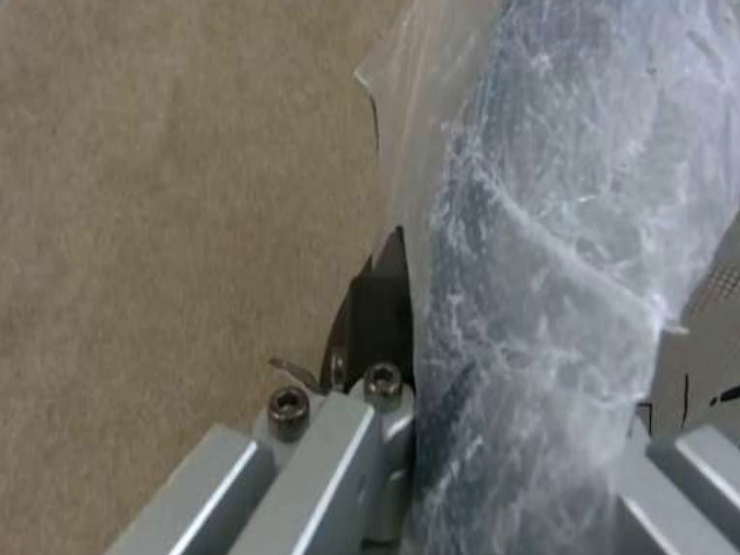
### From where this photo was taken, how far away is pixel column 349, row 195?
Around 44.3 cm.

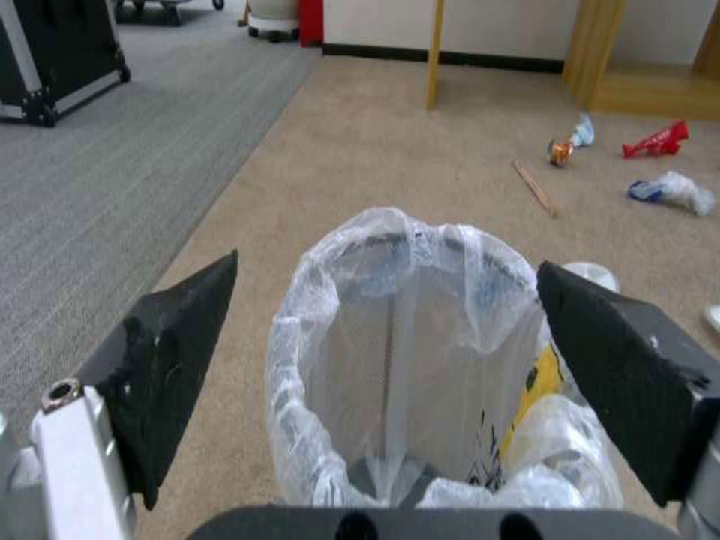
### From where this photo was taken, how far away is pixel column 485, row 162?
Around 112.4 cm.

